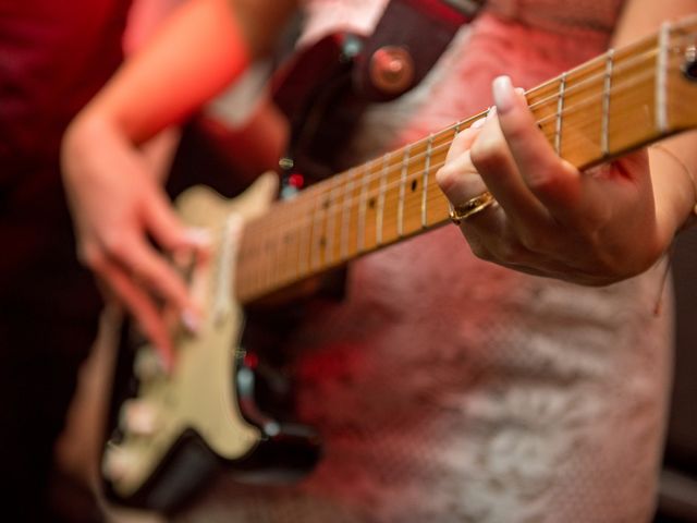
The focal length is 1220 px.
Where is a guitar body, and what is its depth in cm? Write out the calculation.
Location: (204, 386)
Edge pixels: (168, 510), (263, 177)
Span in the image = sqrt((263 - 168)^2 + (510 - 177)^2) = 346 px
Real span ≈ 24.4 cm
Distance = focal length * real span / span in the image = 1220 * 24.4 / 346 = 86.0 cm
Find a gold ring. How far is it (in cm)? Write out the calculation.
Location: (471, 207)
Edge pixels: (450, 218), (492, 195)
Span in the image = sqrt((492 - 450)^2 + (218 - 195)^2) = 48 px
Real span ≈ 2.1 cm
Distance = focal length * real span / span in the image = 1220 * 2.1 / 48 = 53.4 cm
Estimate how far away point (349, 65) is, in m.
0.745
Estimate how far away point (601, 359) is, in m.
0.666
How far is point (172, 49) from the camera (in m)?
0.916
